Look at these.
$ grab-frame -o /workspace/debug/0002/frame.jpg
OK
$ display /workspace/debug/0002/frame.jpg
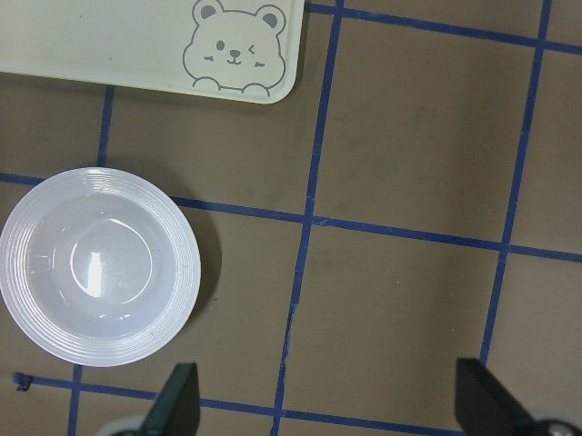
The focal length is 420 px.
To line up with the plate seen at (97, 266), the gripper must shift left.
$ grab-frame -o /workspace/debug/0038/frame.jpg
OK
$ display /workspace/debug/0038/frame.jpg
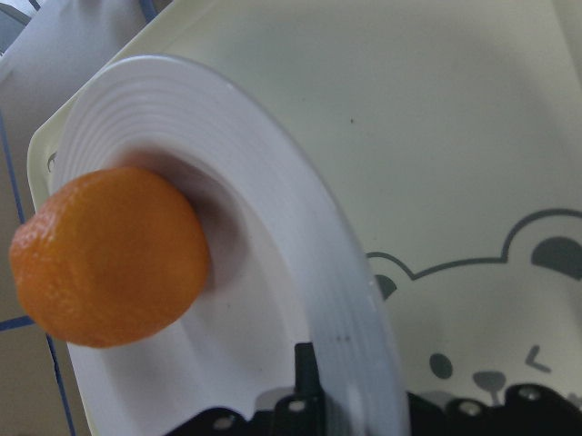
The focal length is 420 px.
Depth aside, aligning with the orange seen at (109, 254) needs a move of 8.1 cm to the left and 4.6 cm up.
